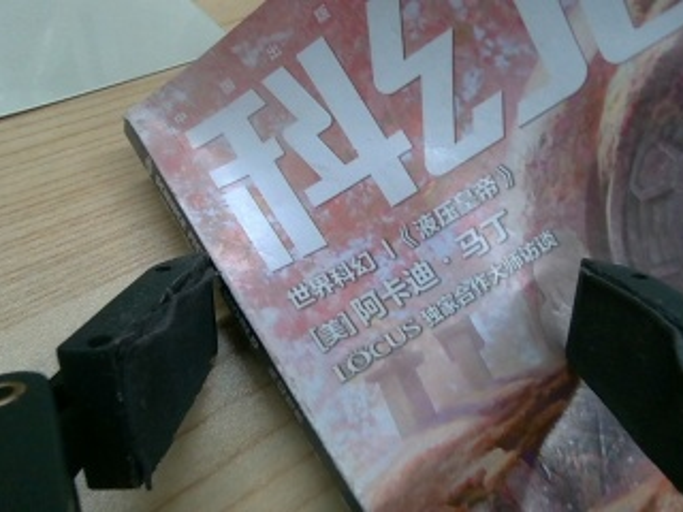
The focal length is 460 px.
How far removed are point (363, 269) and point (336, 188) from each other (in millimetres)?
19

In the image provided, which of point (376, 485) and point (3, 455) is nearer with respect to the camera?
point (3, 455)

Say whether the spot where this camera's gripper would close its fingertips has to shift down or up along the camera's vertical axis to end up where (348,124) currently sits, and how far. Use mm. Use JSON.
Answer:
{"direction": "up", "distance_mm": 36}

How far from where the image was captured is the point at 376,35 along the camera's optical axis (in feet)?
0.33

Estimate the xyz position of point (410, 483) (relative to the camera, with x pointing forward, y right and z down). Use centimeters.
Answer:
(8.3, 1.3, 4.1)

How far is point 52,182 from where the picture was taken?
0.12 m

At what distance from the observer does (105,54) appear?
0.474 feet

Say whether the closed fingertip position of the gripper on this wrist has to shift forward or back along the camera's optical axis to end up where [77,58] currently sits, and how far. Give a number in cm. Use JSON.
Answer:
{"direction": "forward", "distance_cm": 2.7}

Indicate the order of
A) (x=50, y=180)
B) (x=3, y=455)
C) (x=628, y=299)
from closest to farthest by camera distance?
1. (x=3, y=455)
2. (x=628, y=299)
3. (x=50, y=180)

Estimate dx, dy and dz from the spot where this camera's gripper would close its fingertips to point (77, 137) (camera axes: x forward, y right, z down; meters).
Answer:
(0.012, -0.082, -0.040)

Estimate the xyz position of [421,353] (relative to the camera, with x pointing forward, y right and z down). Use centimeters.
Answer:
(9.1, 1.6, 1.9)

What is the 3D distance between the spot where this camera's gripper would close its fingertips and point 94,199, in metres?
0.08

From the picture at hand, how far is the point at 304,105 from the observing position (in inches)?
3.97

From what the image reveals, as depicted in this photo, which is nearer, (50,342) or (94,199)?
(50,342)

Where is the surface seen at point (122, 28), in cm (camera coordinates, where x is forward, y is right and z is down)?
(15.3, -7.2, -7.5)

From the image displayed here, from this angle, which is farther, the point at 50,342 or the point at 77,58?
the point at 77,58

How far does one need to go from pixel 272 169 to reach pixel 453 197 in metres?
0.04

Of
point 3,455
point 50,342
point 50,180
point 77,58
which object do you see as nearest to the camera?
point 3,455

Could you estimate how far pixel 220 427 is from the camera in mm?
94

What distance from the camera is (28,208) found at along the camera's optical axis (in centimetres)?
11.0

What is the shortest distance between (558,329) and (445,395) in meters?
0.03

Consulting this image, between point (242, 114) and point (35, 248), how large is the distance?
5.6cm

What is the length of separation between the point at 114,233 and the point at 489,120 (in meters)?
0.09

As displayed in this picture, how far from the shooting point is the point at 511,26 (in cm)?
9.7

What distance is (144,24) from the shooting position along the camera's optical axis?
157 millimetres

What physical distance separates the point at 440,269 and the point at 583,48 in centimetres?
5.6

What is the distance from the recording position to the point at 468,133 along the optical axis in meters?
0.10
